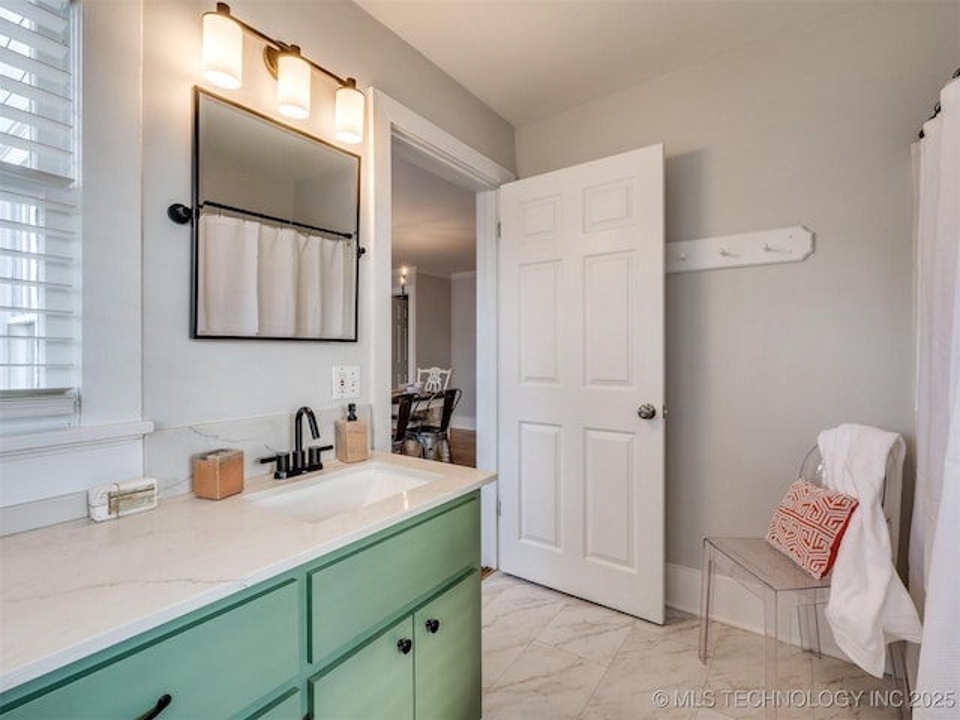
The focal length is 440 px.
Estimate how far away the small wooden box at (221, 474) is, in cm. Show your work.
Edges: (191, 475), (244, 475)
Actual size: about 12.7 cm
Size in the image = 244 - 191 = 53 px
Distance from the camera = focal length * actual size / size in the image = 440 * 12.7 / 53 = 105.4 cm
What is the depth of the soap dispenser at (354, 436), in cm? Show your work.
Edges: (351, 402), (351, 463)
Actual size: about 19.5 cm
Size in the image = 463 - 402 = 61 px
Distance from the camera = focal length * actual size / size in the image = 440 * 19.5 / 61 = 140.7 cm
